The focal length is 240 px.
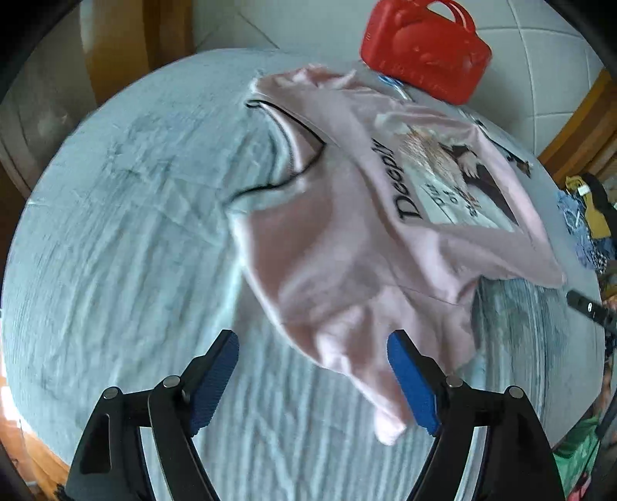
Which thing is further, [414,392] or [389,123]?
[389,123]

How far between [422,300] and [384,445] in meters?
0.123

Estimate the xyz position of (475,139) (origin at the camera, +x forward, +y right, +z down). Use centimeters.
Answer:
(34.9, 33.9, -25.2)

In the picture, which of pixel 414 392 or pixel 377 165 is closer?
pixel 414 392

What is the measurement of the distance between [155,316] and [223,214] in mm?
102

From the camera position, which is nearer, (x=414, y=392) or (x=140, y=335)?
(x=414, y=392)

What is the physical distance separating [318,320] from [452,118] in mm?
516

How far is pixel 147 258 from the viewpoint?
0.526 ft

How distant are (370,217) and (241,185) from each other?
125 mm

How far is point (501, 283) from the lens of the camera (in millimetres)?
215

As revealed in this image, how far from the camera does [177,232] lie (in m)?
0.175

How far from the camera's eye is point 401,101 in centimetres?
35.3

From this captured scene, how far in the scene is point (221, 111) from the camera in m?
0.262

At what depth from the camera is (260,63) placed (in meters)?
0.359

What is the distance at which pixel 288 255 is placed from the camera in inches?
7.01

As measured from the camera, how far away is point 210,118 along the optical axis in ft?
0.830

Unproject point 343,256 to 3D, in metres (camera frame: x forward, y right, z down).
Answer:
(0.185, 0.026, -0.005)

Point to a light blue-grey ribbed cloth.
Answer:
(115, 269)
